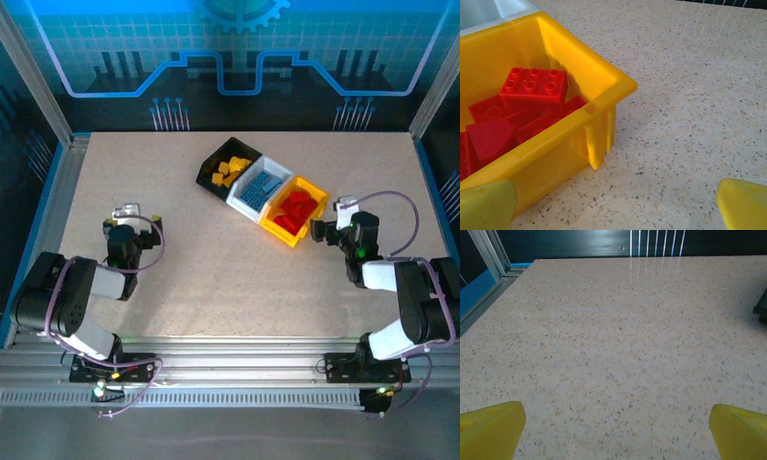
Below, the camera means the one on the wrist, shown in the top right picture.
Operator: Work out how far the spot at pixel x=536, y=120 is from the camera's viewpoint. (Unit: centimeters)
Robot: 17.1 cm
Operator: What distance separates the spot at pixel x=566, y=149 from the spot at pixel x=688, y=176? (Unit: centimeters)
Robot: 10.7 cm
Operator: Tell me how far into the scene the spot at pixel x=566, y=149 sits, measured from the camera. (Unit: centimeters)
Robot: 12.4 cm
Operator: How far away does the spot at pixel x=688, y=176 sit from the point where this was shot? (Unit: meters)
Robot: 0.170 m
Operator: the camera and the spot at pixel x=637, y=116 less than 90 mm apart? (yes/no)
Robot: no
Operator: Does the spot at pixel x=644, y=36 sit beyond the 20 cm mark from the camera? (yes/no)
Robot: yes
